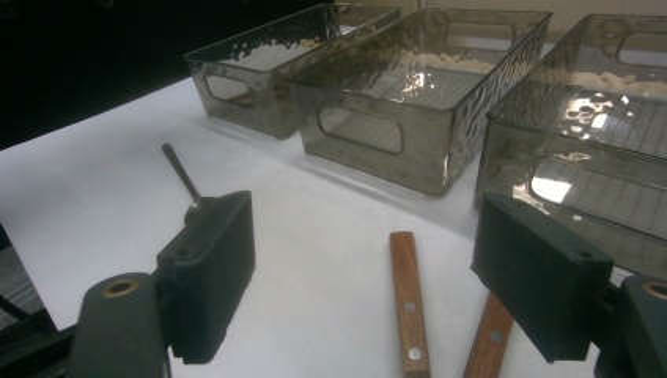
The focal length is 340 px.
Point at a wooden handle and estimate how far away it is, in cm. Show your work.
Pixel: (494, 329)
Edge pixels: (477, 335), (505, 343)
Size in the image = √((505 − 477)² + (343 − 335)²) = 29 px
Physical size ≈ 1.4 cm
Depth = focal length × physical size / size in the image = 340 × 1.4 / 29 = 16.4 cm
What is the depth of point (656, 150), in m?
0.285
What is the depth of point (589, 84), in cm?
37.6
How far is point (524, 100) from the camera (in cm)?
25.6
